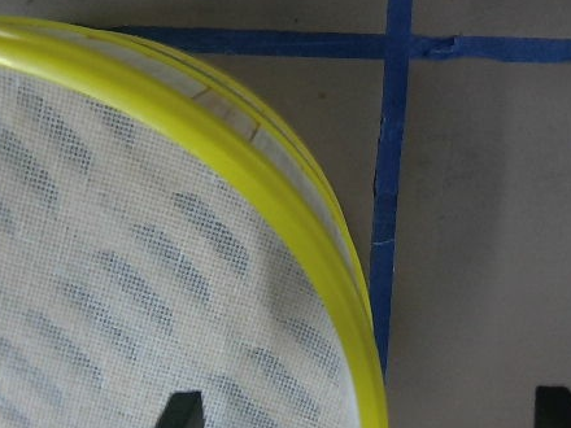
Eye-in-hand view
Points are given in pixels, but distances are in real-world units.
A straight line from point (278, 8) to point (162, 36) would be 4.7 centimeters long.
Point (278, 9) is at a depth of 23.7 centimeters.
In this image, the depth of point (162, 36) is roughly 24.2 centimeters.
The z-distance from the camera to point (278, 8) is 23.7 centimeters.
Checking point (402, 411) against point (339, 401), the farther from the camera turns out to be point (402, 411).
